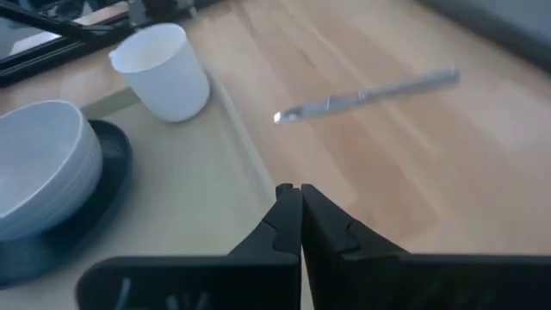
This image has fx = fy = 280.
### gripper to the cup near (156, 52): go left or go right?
left

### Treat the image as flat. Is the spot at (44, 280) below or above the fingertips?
below

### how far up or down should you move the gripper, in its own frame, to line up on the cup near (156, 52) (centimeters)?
5.5 cm up

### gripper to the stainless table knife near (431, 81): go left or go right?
right

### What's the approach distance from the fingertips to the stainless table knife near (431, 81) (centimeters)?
23.3 cm

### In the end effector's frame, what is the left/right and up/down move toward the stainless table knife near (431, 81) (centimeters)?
17.2 cm to the right, then 2.3 cm up

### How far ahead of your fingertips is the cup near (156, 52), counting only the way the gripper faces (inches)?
10.5 in

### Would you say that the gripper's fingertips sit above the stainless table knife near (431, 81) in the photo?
no

